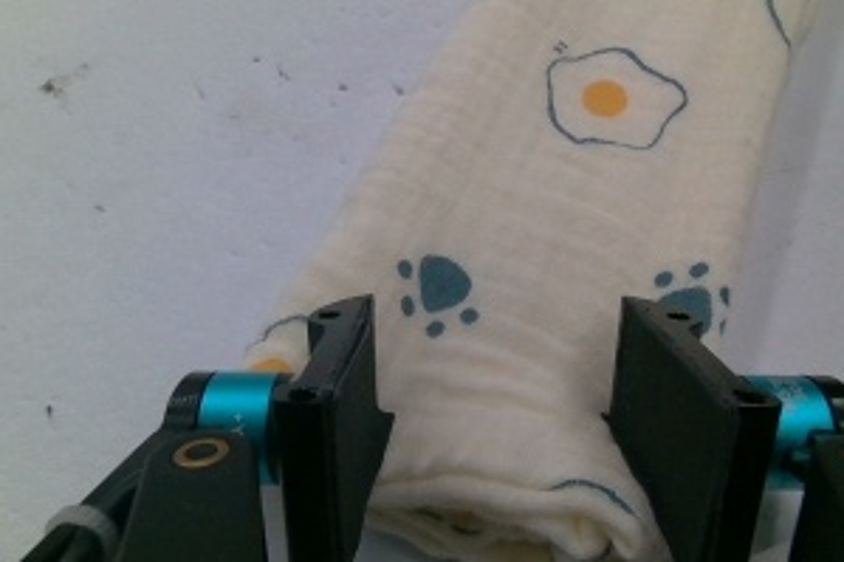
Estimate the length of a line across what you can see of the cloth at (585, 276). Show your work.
Real size ≈ 7.4 cm
Endpoints: (338, 219), (726, 309)
Size in the image = √((726 − 338)² + (309 − 219)²) = 398 px
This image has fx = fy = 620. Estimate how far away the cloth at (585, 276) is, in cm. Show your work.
Depth = focal length × real size / size in the image = 620 × 7.4 / 398 = 11.5 cm
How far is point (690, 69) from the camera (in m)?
0.142
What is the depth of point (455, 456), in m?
0.090
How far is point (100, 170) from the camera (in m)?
0.143
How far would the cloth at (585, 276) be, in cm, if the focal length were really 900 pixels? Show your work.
Depth = focal length × real size / size in the image = 900 × 7.4 / 398 = 16.7 cm
